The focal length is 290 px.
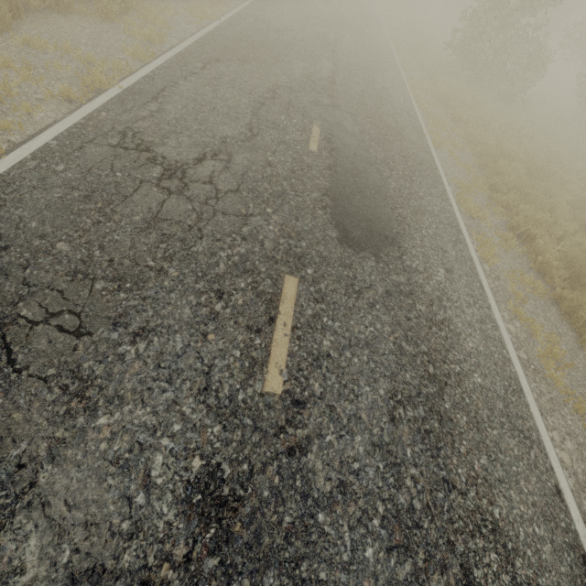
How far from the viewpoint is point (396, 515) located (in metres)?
2.54

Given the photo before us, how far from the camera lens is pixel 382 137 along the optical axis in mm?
7680

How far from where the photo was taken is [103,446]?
85.1 inches

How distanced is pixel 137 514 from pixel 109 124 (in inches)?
200

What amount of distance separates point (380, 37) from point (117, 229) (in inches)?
827

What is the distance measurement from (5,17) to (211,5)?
7.42 metres

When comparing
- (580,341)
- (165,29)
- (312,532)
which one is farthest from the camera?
(165,29)

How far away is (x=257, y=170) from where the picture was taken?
16.0 feet

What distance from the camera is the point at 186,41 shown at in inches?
293

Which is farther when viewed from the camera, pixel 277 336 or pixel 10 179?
pixel 10 179

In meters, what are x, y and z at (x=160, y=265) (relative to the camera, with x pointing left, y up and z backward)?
(1.46, 0.31, -3.23)

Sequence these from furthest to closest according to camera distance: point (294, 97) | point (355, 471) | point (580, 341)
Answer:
point (294, 97)
point (580, 341)
point (355, 471)

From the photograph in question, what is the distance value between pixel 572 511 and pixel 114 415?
4811 millimetres

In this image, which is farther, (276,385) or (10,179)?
(10,179)

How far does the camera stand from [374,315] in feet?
12.6

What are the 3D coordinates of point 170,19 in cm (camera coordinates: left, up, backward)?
(351, 785, -841)

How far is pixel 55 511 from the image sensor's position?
6.22 ft

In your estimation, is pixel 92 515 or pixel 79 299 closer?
pixel 92 515

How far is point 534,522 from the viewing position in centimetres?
297

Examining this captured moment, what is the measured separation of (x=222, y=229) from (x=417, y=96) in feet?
37.8

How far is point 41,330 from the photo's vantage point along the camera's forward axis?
8.22 feet

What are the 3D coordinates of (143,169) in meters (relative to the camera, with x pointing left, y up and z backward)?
(2.08, 1.71, -4.08)
